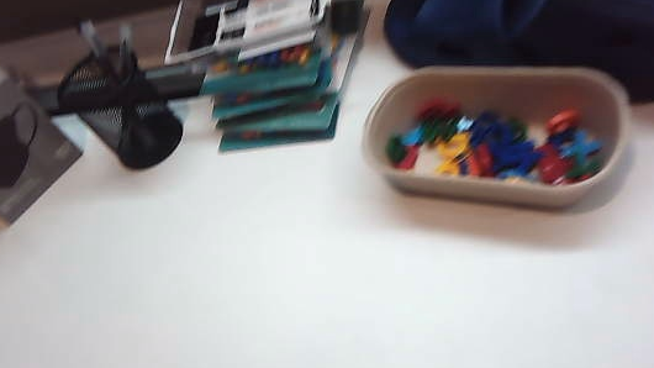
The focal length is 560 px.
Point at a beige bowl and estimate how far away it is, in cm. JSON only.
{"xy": [525, 93], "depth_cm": 45.4}
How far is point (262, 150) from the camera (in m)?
0.569
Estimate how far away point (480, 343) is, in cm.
39.2
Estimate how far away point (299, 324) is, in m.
0.450
